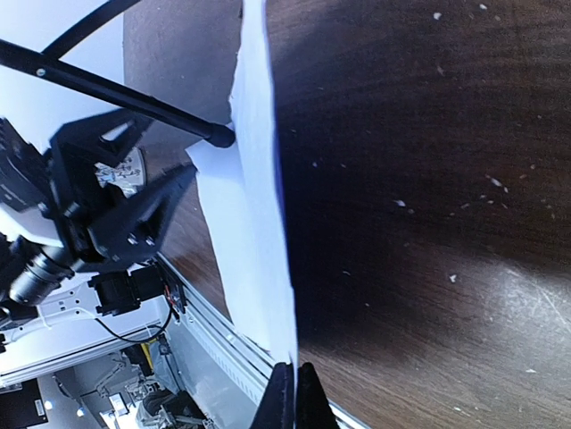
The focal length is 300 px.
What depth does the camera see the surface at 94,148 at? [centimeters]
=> Roughly 19.4 cm
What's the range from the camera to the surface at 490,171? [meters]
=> Roughly 0.104 m
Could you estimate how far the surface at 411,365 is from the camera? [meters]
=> Roughly 0.155 m
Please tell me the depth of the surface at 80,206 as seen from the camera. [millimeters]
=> Roughly 164 mm
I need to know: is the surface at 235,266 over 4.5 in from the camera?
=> Yes
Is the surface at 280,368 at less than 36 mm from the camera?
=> No
